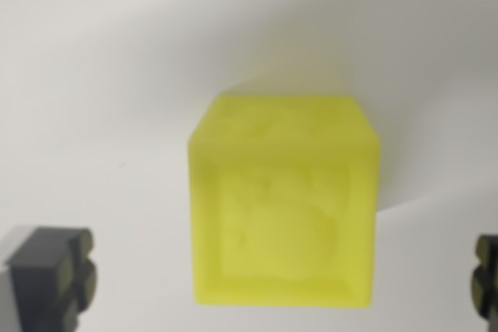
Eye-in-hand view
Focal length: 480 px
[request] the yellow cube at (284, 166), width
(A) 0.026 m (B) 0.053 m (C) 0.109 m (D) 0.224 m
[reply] B
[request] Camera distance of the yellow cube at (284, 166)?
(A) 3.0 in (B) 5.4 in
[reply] B
